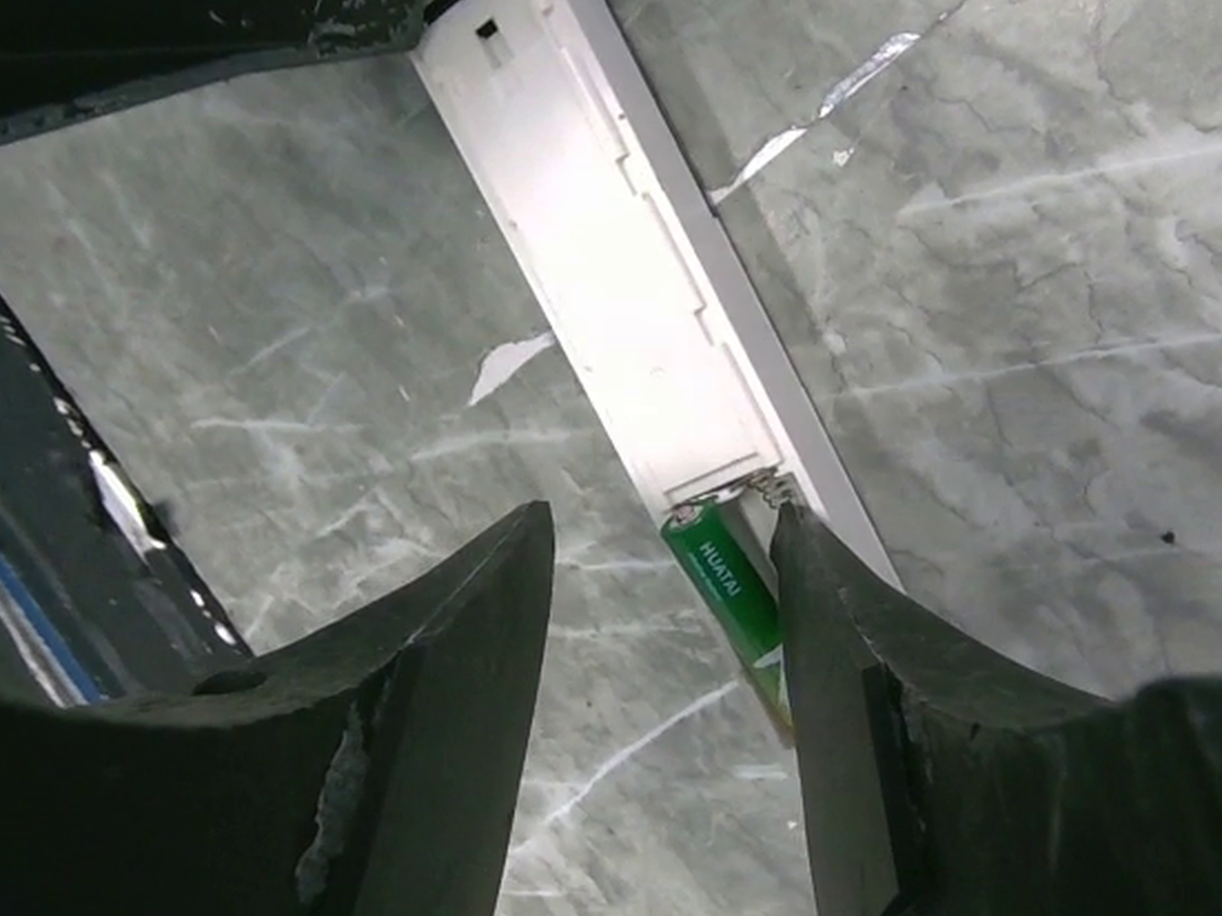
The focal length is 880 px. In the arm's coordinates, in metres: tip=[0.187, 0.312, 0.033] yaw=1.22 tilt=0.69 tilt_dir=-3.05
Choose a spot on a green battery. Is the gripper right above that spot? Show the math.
Green battery: at (704, 544)
Going straight down, the gripper lands at: (661, 526)
Offset right in the picture ≈ 0.009 m
Offset up in the picture ≈ -0.001 m
Picture right, in the arm's axes = (cos(yaw), sin(yaw)) = (cos(1.22), sin(1.22)) = (0.344, 0.939)
Picture up, in the arm's axes = (-sin(yaw), cos(yaw)) = (-0.939, 0.344)
Move = offset right × picture right + offset up × picture up = 0.009 × (0.344, 0.939) + (-0.001) × (-0.939, 0.344) = (0.004, 0.008) m
New position = tip + move = (0.187, 0.312) + (0.004, 0.008) = (0.191, 0.320) m
Length of the move = √(0.004² + 0.008²) = 0.009 m
Lined up (within 0.02 m)? 0.009 < 0.02, so yes
